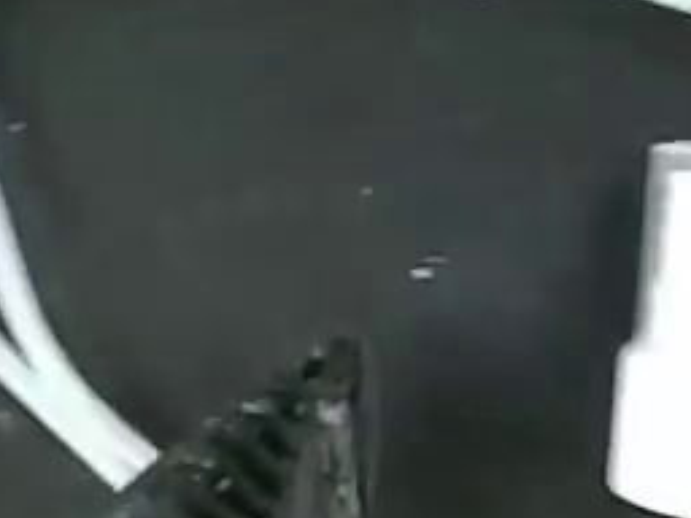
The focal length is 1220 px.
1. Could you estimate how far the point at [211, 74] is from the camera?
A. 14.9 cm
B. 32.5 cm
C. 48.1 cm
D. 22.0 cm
A
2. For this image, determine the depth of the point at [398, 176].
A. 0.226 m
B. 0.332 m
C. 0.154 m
C
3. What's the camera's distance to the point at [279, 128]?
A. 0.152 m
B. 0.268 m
A
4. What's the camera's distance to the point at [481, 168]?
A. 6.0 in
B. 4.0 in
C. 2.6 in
A
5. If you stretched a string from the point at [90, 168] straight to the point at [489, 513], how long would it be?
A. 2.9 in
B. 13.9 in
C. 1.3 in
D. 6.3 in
A
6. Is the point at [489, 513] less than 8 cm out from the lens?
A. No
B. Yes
A
